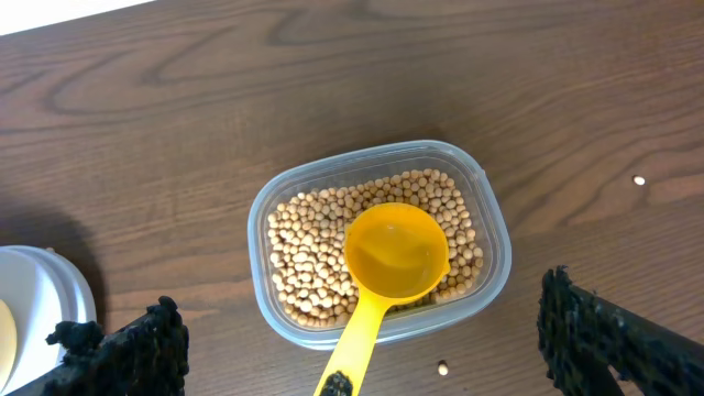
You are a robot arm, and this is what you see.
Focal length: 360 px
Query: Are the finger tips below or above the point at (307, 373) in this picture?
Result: The finger tips appear above the point at (307, 373) in the picture.
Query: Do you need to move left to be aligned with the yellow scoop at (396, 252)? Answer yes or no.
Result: no
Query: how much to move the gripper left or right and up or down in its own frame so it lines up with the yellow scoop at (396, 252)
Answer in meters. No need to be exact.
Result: The gripper should go 0.03 meters to the right and 0.06 meters down.
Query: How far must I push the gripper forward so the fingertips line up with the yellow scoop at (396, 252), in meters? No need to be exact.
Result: About 0.12 meters along the axis.
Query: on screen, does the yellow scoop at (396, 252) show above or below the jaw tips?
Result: The yellow scoop at (396, 252) appears above the jaw tips in the picture.
